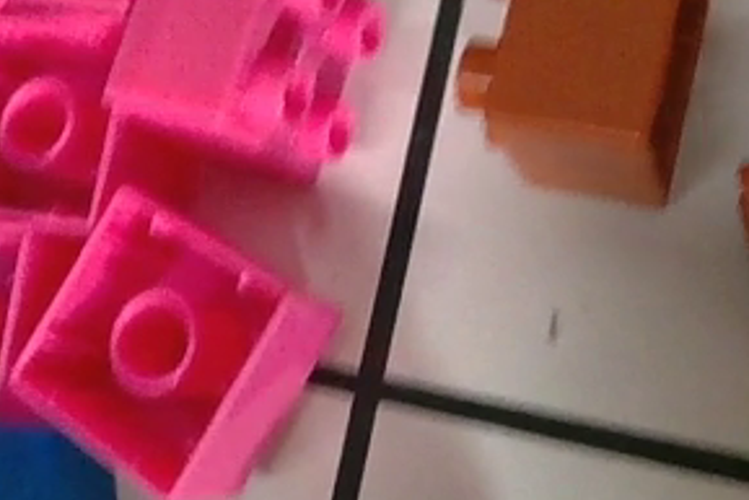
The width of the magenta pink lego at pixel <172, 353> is 36 mm.
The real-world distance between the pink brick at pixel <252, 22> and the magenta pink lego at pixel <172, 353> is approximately 46 mm.
